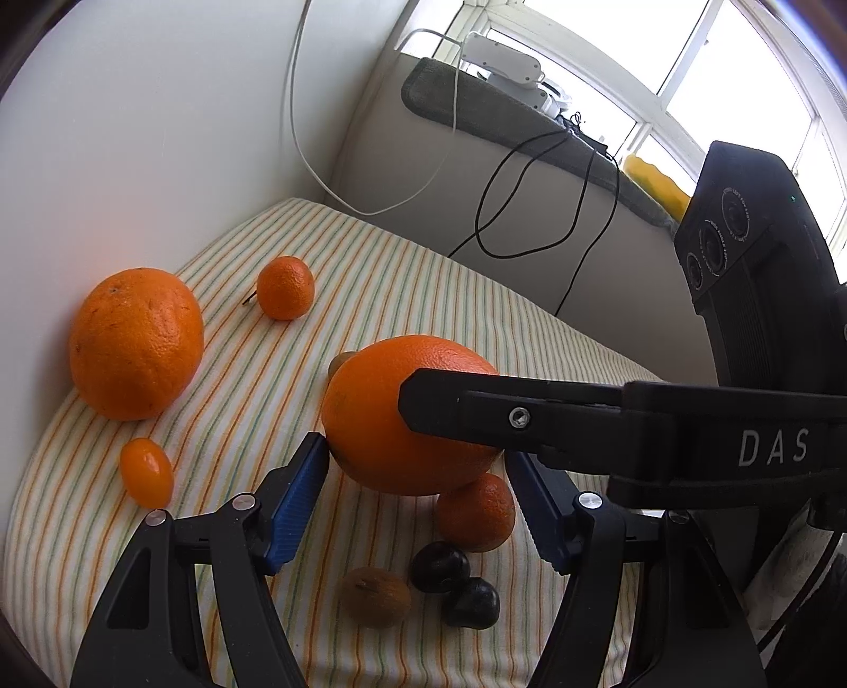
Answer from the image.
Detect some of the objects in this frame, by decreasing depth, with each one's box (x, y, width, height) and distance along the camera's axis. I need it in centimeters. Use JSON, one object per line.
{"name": "black round fruit", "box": [409, 541, 61, 52], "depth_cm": 10.7}
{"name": "black round fruit", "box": [441, 577, 59, 53], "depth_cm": 10.0}

